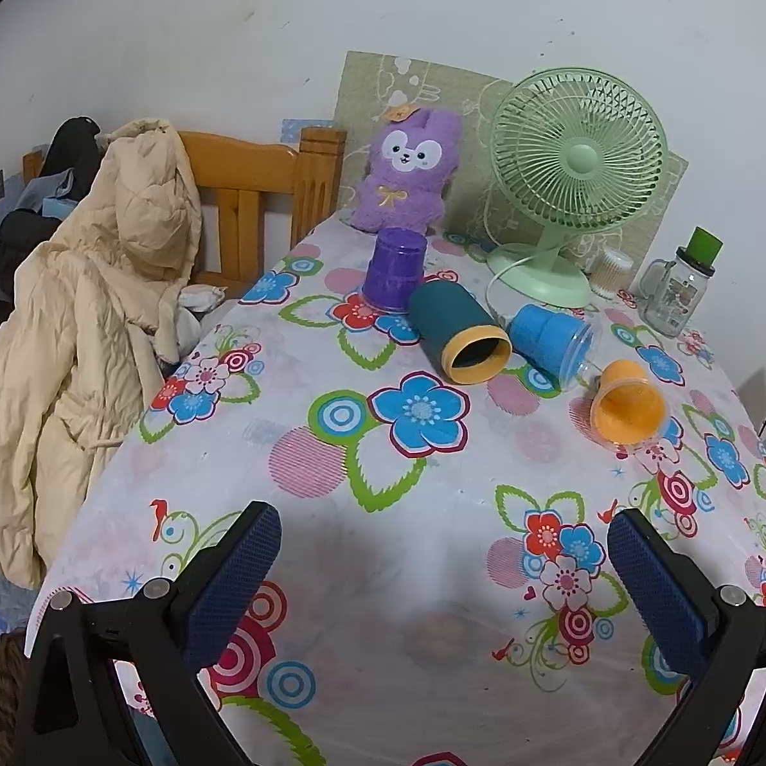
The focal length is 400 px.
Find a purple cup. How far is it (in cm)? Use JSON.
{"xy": [394, 270], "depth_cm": 39.2}
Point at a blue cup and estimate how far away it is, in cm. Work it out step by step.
Position in the image: (550, 336)
Endpoints: (532, 365), (570, 315)
Size in pixels = √((570 − 532)² + (365 − 315)²) = 63 px
Real size ≈ 6.4 cm
Depth = focal length × real size ÷ size in pixels = 400 × 6.4 ÷ 63 = 40.6 cm
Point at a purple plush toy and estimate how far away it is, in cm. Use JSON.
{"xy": [409, 169], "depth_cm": 50.6}
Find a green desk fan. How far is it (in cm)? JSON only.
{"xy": [572, 169], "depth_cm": 37.9}
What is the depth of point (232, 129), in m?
0.53
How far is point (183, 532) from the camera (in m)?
0.20
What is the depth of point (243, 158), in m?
0.54
